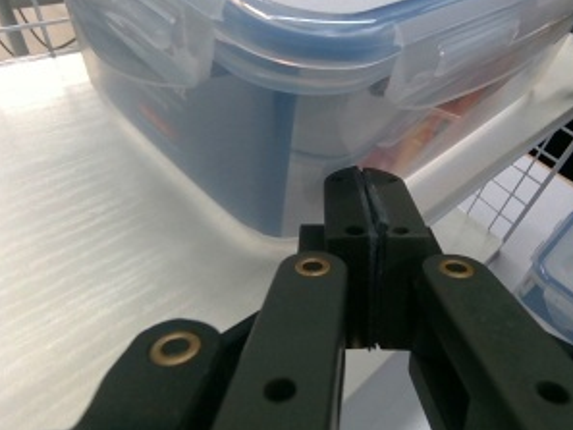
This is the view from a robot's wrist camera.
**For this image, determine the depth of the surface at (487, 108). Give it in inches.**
6.5 in

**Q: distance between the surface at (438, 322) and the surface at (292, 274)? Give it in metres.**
0.026 m

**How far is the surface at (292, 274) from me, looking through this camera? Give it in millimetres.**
73 mm

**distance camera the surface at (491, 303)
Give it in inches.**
2.4 in

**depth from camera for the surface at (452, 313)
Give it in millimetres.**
61 mm

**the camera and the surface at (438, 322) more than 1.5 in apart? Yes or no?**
yes

